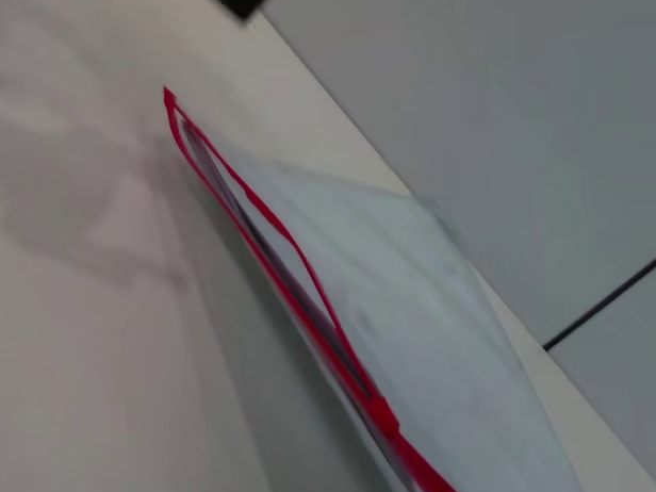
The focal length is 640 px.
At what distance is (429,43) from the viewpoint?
43.3cm

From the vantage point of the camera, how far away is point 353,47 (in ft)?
1.55

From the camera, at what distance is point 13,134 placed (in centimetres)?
29.9

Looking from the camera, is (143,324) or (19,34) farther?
(19,34)

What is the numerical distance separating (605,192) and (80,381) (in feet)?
0.97

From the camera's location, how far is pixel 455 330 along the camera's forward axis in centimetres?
37.5

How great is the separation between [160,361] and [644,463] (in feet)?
0.96

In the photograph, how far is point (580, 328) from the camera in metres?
0.40

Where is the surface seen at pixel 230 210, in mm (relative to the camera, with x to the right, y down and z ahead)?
(-51, -19, 337)

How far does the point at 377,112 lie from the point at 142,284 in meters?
0.25

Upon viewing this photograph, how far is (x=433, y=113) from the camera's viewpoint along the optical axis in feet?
1.44

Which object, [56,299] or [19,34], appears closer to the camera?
[56,299]

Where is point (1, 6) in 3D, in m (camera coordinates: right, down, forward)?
(-0.177, -0.130, 0.354)

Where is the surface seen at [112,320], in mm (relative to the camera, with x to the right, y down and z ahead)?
(-87, 30, 261)

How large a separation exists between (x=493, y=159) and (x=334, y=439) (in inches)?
8.69

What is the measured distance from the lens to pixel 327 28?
0.48m

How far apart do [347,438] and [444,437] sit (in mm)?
58

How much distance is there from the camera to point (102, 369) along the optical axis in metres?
0.24

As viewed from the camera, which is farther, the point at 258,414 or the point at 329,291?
the point at 329,291

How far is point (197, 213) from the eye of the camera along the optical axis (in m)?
0.33

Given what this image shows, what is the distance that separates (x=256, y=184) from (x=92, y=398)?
0.17 m
